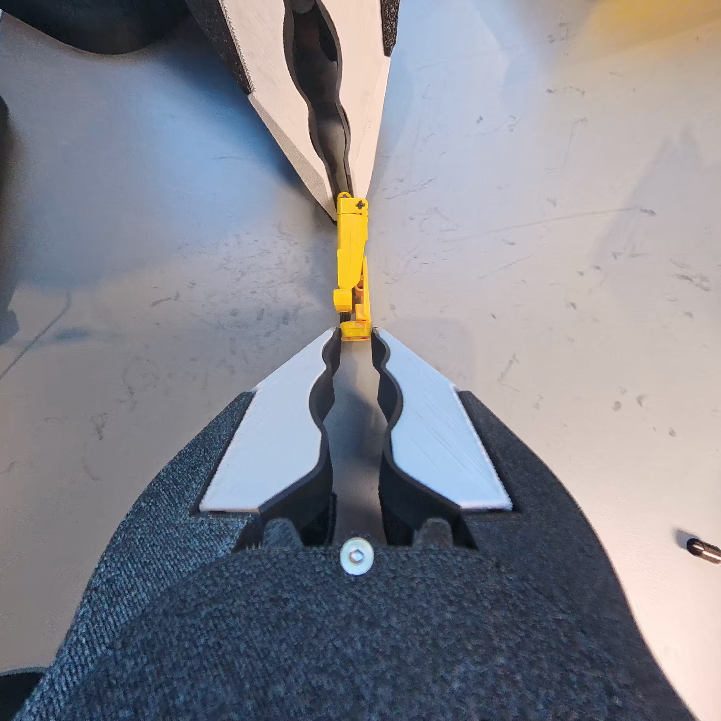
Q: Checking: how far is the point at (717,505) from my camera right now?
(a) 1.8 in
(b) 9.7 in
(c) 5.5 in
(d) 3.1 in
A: c
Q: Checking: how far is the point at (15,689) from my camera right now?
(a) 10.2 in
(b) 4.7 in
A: b
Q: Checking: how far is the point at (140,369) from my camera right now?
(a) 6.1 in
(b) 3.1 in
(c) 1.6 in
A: a
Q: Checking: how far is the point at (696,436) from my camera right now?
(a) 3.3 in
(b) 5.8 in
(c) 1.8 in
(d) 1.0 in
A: b
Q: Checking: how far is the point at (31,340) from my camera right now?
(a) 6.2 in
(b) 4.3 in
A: a
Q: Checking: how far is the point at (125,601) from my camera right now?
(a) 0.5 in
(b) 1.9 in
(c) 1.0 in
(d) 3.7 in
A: b
